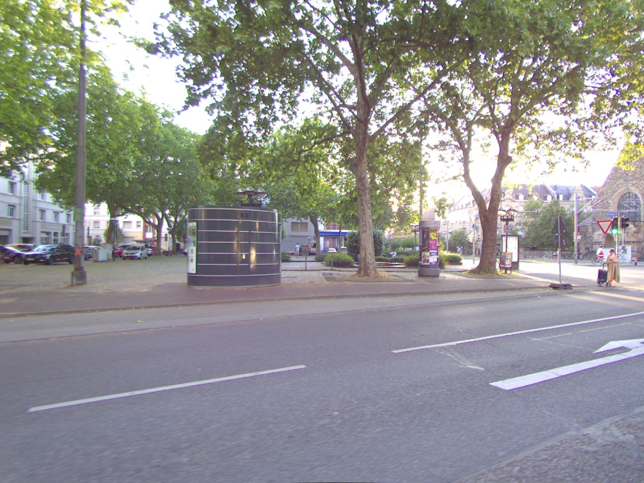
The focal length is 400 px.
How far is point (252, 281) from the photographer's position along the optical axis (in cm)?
1409

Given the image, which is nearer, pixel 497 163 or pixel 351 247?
pixel 497 163

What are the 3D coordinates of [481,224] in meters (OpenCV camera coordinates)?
(8.90, -0.89, 21.75)

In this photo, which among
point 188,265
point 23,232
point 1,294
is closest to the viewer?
point 1,294

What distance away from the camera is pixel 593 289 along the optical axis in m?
14.5

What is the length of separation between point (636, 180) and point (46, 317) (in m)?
86.0

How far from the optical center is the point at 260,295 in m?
12.6

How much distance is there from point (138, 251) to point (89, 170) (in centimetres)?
1886

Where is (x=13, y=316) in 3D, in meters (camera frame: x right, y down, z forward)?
(-7.03, 1.65, 9.38)

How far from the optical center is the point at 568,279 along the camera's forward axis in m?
18.5

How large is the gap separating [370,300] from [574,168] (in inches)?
753

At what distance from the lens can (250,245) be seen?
46.2ft

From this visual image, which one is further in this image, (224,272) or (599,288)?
(599,288)

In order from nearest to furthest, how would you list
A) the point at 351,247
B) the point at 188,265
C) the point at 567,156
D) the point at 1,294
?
the point at 1,294, the point at 188,265, the point at 567,156, the point at 351,247

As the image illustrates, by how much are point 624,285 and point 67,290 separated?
20.9 m

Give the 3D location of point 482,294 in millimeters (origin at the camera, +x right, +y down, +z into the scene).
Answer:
(5489, 1725, 13302)

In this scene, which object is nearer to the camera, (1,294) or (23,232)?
(1,294)

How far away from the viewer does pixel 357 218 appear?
18900 mm

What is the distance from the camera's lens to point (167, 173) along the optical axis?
46.9 m

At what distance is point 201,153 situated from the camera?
18059mm

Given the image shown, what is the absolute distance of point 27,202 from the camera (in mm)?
59228

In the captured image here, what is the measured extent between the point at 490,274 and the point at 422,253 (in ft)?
12.7

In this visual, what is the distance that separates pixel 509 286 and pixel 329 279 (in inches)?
285
